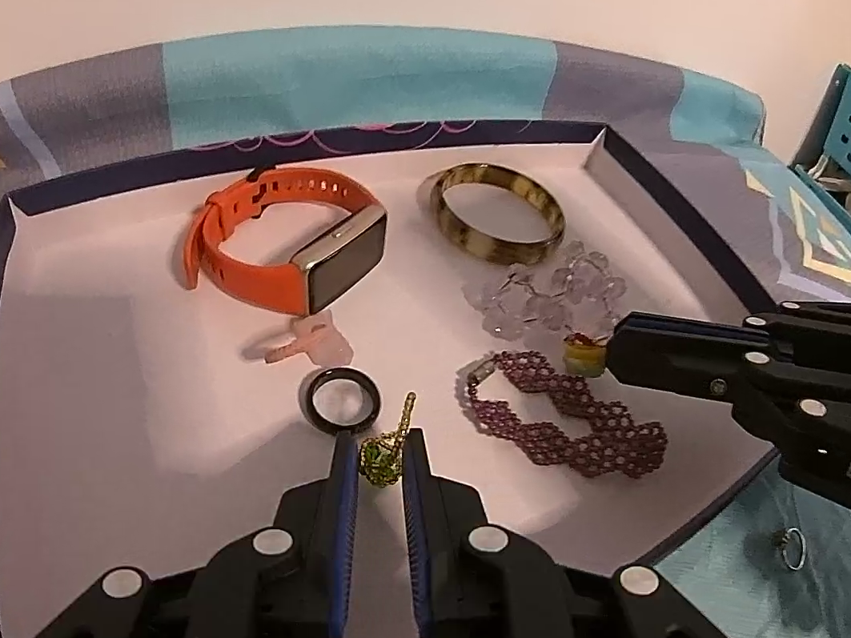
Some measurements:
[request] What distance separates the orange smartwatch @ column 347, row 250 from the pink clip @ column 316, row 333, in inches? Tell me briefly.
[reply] About 1.1in apart.
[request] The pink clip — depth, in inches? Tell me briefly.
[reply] Depth: 6.2in.
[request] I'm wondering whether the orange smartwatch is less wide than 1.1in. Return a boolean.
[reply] False
